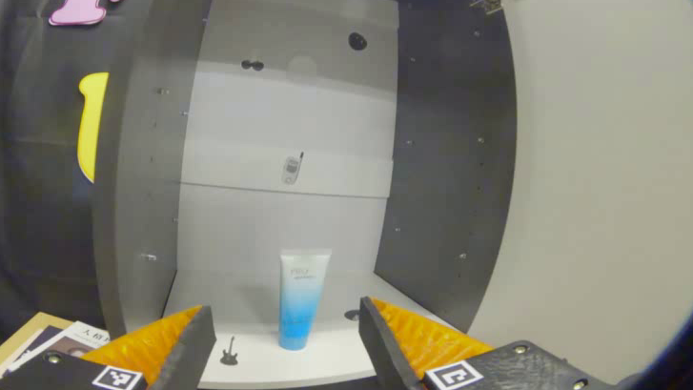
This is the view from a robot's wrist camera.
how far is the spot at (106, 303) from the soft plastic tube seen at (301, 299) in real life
18.2 centimeters
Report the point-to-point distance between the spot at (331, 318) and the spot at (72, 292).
64.9 centimeters
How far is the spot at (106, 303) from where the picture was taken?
14.0 centimeters
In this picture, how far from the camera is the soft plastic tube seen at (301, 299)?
28.4 centimeters
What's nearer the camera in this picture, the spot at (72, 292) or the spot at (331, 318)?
the spot at (331, 318)
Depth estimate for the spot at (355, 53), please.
51.1 centimeters
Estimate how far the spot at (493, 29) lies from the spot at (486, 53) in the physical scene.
4.1 centimeters
